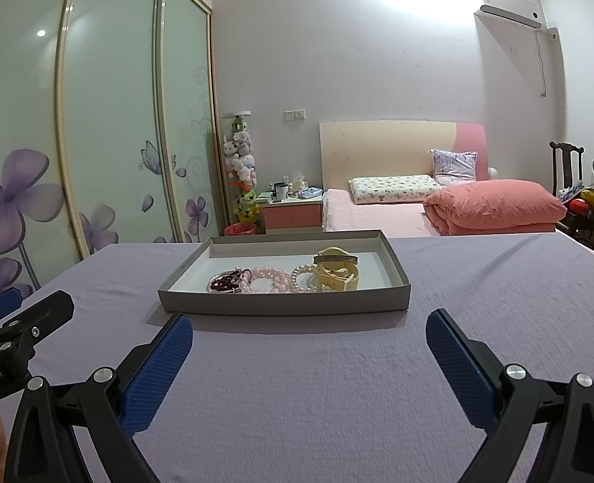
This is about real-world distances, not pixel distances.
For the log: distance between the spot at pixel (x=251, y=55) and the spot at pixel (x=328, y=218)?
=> Around 1.59 m
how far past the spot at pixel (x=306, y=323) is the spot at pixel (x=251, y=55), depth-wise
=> Around 1.70 m
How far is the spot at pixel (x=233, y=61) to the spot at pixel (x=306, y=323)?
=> Around 2.45 m
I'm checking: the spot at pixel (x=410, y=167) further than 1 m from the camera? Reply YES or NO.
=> YES
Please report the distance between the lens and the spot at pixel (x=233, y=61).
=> Around 2.05 m
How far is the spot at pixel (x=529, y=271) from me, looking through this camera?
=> Around 0.34 m
